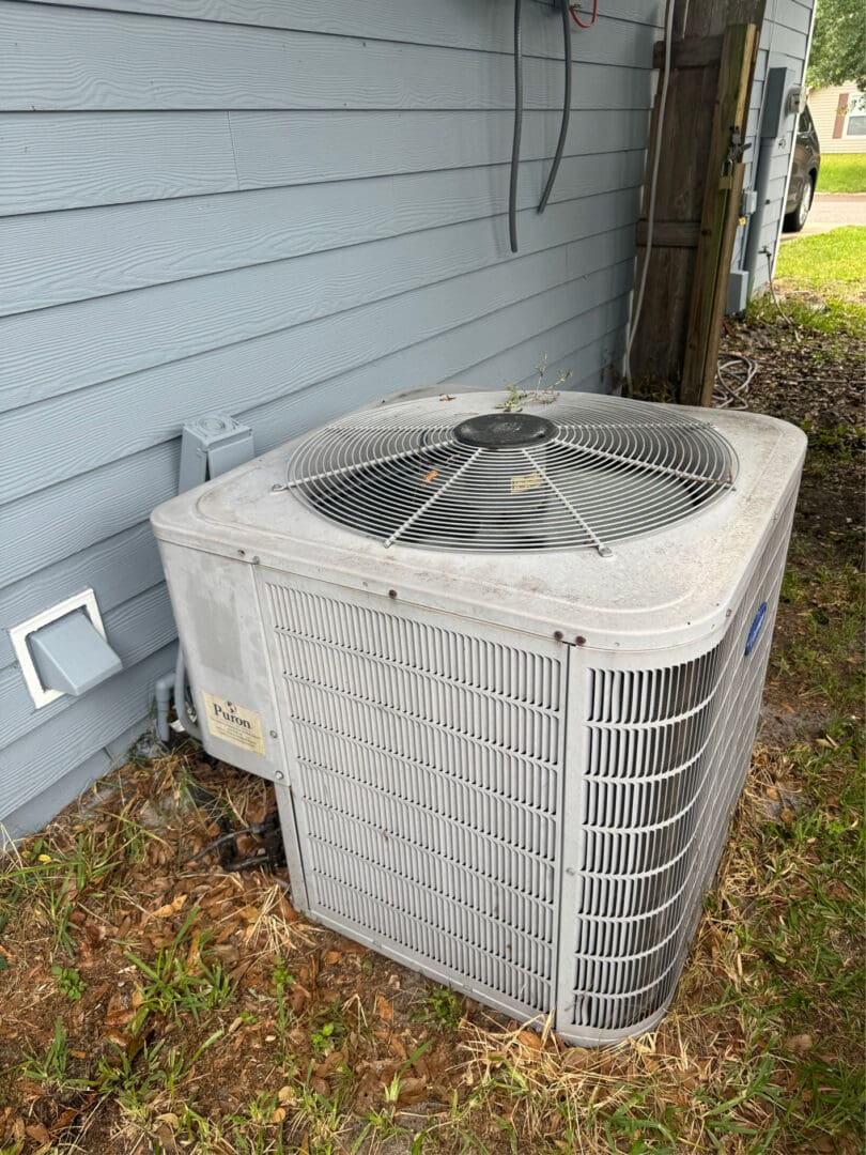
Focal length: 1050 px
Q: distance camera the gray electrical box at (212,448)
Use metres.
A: 1.80 metres
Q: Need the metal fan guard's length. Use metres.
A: 0.65 metres
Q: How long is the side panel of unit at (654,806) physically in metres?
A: 0.79 metres
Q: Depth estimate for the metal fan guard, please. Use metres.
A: 1.49 metres
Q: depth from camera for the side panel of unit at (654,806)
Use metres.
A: 1.32 metres
